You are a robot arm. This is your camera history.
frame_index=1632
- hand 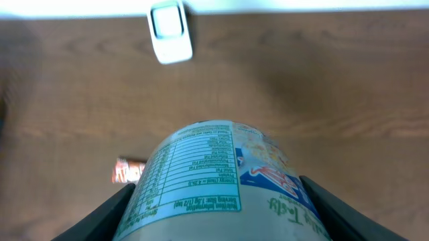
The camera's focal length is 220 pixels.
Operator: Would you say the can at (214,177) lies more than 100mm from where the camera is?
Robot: no
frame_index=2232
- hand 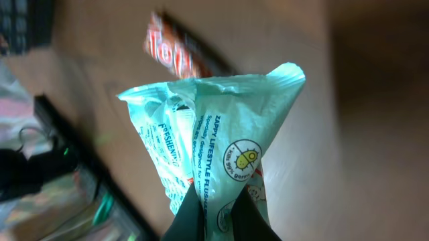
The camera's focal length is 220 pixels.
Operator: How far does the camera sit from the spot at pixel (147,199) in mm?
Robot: 376
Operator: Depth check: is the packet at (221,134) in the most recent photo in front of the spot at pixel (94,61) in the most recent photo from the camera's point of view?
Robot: yes
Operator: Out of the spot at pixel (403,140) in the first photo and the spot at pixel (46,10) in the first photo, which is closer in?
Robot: spot at pixel (403,140) in the first photo
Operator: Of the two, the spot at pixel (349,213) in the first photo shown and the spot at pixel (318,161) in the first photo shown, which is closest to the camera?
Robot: spot at pixel (349,213) in the first photo shown
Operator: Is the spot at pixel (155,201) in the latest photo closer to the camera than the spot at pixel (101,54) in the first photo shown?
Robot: yes
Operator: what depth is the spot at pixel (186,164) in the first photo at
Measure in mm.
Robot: 73
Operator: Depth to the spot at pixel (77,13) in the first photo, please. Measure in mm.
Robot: 612
